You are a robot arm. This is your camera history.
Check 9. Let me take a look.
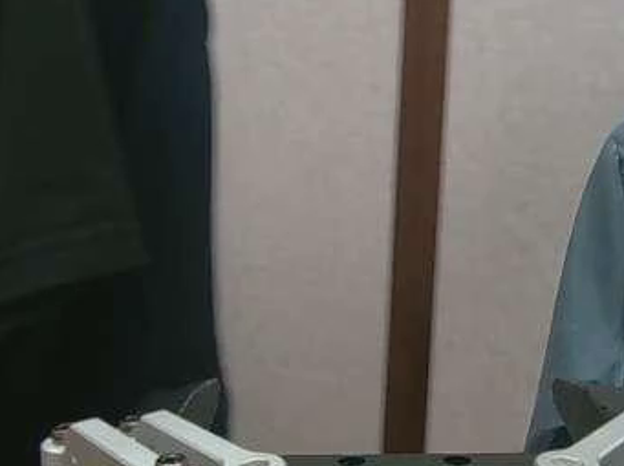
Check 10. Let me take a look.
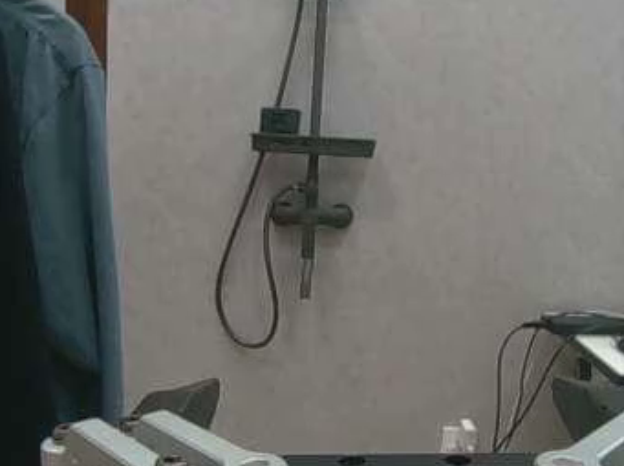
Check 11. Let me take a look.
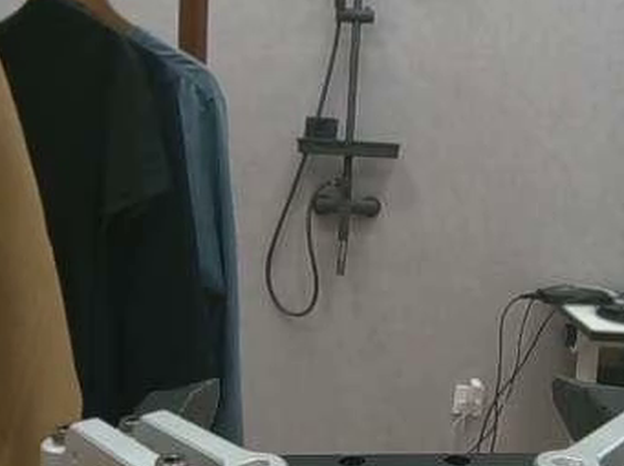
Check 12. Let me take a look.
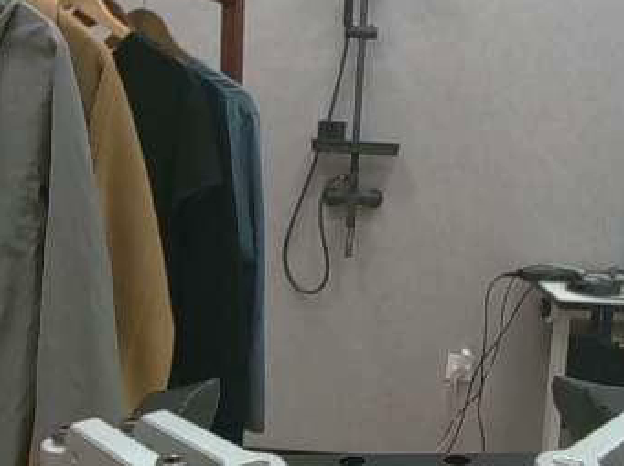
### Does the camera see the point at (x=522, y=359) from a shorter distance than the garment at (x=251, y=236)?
nope

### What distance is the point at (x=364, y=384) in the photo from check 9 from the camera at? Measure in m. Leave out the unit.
1.42

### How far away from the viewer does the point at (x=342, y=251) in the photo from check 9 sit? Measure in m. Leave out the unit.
1.36

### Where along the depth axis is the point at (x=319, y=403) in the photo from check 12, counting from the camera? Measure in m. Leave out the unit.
2.44

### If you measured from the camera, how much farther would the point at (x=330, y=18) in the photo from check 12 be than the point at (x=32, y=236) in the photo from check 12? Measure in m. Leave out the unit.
1.42

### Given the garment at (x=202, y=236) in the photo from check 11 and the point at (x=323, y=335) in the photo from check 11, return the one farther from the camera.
point at (x=323, y=335) in the photo from check 11

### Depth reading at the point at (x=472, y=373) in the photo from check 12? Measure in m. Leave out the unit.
2.37

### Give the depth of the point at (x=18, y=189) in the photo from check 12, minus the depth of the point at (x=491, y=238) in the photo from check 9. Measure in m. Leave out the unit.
-0.25

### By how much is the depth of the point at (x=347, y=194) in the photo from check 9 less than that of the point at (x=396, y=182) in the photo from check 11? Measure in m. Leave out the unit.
0.72

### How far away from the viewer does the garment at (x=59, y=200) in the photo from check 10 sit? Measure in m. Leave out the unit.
0.59

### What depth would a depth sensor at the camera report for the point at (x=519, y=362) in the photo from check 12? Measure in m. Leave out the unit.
2.34

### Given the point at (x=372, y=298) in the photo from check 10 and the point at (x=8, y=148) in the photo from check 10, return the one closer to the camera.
point at (x=8, y=148) in the photo from check 10

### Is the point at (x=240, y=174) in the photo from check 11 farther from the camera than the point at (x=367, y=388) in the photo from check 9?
yep

